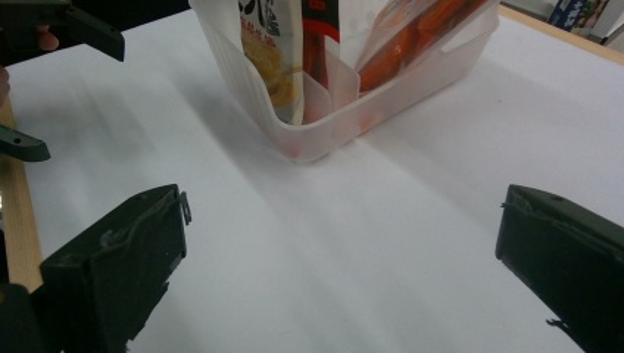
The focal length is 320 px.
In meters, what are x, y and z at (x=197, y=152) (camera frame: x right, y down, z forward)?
(-0.095, -0.020, 0.269)

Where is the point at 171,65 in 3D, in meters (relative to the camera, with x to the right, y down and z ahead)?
(-0.151, -0.120, 0.345)

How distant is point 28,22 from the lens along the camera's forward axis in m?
0.214

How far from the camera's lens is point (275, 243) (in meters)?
0.218

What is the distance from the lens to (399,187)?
0.238m

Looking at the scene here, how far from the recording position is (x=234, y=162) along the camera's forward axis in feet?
0.857

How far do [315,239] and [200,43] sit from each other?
0.280 m

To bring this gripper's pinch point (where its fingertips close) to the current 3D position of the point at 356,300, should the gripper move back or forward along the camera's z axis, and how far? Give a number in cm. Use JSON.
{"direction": "forward", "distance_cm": 8.0}

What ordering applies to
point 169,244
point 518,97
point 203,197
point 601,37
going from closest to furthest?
point 169,244, point 203,197, point 518,97, point 601,37

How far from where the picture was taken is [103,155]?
0.890ft

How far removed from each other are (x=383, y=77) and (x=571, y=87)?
0.622 feet

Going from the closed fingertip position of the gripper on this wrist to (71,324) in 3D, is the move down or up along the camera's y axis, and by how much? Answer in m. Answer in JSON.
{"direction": "down", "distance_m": 0.020}

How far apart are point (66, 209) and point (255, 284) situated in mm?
161

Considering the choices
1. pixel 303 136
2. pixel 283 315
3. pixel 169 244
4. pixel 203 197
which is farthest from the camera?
pixel 203 197

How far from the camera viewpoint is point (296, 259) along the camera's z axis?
21.0 cm

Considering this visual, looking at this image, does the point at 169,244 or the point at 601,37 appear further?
the point at 601,37

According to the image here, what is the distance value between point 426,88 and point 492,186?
97mm

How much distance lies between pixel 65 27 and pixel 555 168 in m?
0.376

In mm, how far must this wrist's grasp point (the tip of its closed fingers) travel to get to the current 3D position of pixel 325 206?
121

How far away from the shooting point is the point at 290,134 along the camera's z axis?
0.216 m

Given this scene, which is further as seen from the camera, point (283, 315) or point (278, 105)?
point (278, 105)

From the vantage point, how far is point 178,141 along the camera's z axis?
277mm

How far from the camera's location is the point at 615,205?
22.0 cm

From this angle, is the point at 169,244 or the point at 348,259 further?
the point at 348,259

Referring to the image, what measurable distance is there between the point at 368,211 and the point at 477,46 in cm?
17.8

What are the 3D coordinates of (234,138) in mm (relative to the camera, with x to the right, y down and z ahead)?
(-66, -32, 276)

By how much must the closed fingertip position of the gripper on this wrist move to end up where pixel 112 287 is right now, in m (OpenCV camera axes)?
(-0.046, 0.014, -0.053)
